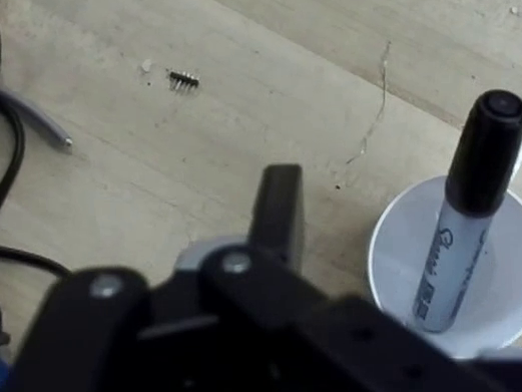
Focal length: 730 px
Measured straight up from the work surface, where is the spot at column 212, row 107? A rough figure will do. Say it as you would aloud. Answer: zero inches
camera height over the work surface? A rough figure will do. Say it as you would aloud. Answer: fifteen inches
